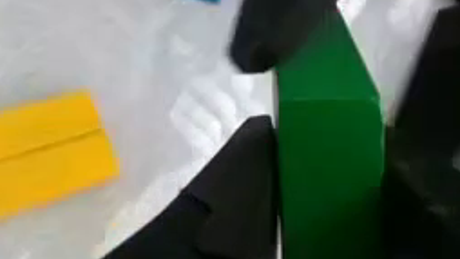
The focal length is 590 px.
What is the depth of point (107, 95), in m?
0.34
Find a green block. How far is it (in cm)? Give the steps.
Location: (332, 129)
Opposite edges: (279, 145), (383, 142)
Size in the image = sqrt((383 - 279)**2 + (145 - 142)**2) = 104 px
Actual size ~ 1.4 cm
Depth = focal length * actual size / size in the image = 590 * 1.4 / 104 = 7.9 cm
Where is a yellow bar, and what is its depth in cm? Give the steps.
Location: (15, 131)
Opposite edges: (16, 108), (29, 152)
Size in the image = sqrt((29 - 16)**2 + (152 - 108)**2) = 46 px
Actual size ~ 2.3 cm
Depth = focal length * actual size / size in the image = 590 * 2.3 / 46 = 29.5 cm
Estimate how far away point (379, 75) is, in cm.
46.4
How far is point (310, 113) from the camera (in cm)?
7.9
